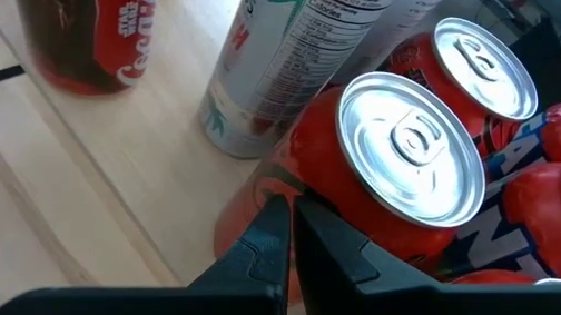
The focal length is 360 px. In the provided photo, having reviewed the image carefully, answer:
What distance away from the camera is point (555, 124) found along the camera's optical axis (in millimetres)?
191

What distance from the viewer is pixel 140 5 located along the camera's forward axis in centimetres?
16.3

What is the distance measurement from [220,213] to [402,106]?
12.1 centimetres

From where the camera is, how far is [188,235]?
0.640 feet

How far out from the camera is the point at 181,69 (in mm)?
245

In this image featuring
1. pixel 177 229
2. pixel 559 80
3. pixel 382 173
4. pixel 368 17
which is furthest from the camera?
pixel 559 80

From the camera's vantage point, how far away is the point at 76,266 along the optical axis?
0.29m

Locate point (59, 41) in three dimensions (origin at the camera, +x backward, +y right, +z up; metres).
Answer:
(-0.165, -0.105, 0.055)

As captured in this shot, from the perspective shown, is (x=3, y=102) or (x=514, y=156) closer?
(x=514, y=156)

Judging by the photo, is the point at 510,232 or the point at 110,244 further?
the point at 110,244

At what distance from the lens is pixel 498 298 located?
36 mm

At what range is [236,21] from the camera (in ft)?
0.54

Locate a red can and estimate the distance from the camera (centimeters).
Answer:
(411, 166), 10.8 centimeters

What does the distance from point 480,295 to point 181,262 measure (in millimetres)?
172

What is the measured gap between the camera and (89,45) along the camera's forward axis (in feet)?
0.55

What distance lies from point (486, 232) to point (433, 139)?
0.07m

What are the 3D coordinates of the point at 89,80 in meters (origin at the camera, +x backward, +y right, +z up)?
(-0.190, -0.104, 0.042)

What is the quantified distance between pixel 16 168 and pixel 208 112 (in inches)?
8.46
